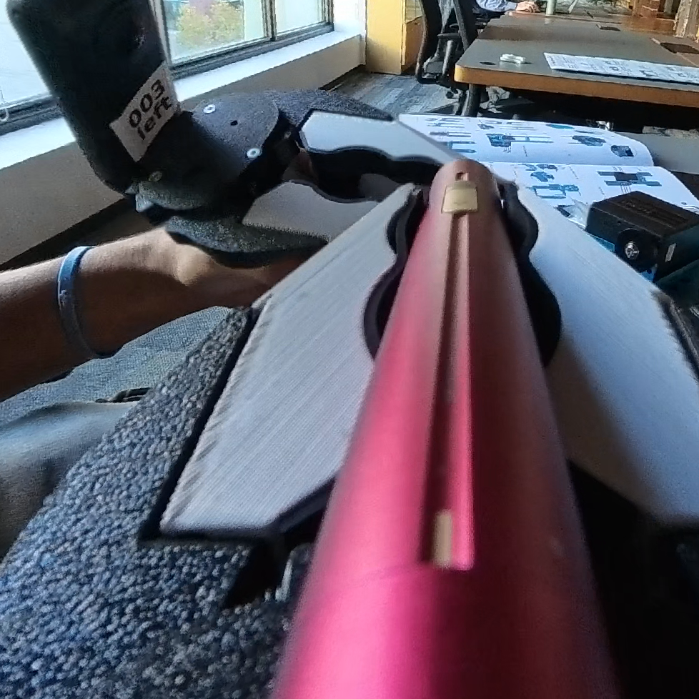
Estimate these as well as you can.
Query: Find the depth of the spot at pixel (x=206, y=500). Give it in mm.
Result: Approx. 74 mm.
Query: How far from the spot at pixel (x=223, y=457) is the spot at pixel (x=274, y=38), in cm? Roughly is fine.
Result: Approx. 421 cm.
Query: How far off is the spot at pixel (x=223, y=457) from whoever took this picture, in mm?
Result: Approx. 78 mm.
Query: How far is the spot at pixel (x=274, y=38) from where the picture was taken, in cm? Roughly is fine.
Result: Approx. 370 cm.
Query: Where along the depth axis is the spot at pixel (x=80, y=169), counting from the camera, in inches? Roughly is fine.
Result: Approx. 82 in.
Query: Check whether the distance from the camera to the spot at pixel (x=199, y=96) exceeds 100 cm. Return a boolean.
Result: True
